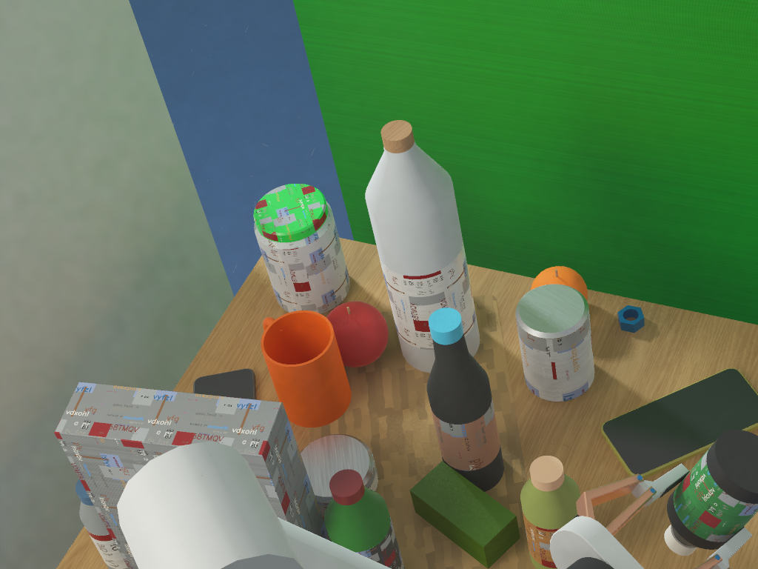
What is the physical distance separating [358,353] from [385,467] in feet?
0.431

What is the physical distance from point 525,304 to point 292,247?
0.272 meters

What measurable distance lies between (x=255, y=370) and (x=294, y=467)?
0.351 meters

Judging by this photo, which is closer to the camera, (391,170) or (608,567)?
(608,567)

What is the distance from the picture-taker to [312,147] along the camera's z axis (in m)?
3.061

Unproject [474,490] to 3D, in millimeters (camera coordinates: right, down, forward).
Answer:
(93, 201, 1382)

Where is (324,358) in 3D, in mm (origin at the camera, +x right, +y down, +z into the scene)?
(-56, 76, 1455)

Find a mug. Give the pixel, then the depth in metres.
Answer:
(310, 381), 1.464 metres

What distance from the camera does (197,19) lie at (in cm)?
346.5

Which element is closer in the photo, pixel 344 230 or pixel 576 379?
pixel 576 379

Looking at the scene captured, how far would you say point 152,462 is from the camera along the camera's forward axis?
939 millimetres

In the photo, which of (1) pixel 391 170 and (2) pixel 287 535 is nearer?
(2) pixel 287 535

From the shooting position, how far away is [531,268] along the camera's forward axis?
185.6 centimetres

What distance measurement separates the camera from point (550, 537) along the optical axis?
1.297 meters

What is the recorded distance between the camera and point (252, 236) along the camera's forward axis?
2.901 meters

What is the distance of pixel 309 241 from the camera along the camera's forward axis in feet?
5.073

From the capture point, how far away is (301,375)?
1.455 metres

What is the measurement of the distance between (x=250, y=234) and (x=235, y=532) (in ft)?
6.685
